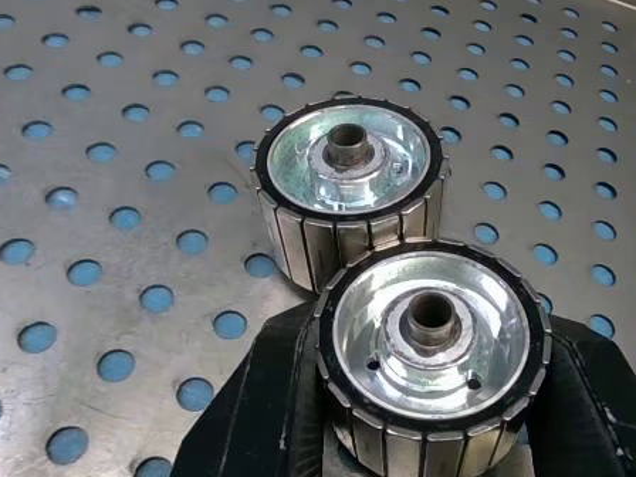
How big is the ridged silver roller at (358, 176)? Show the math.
Real span ≈ 3.8 cm
Edges: (266, 220), (439, 139)
Apparent span = sqrt((439 - 266)^2 + (220 - 139)^2) = 191 px
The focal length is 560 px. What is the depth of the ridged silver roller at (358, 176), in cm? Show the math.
Depth = focal length * real span / apparent span = 560 * 3.8 / 191 = 11.1 cm
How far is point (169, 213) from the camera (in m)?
0.136
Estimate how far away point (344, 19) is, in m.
0.191
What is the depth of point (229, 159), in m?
0.149
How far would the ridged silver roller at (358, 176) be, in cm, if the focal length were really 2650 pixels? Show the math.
Depth = focal length * real span / apparent span = 2650 * 3.8 / 191 = 52.7 cm
